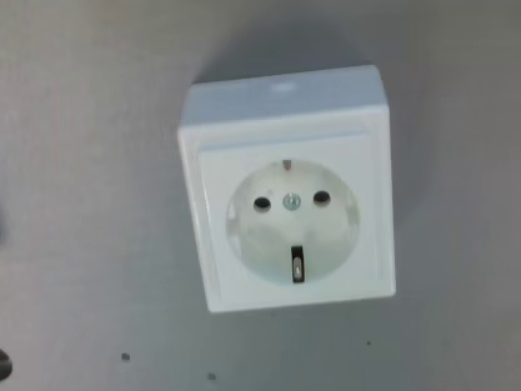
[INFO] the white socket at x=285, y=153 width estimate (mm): 59
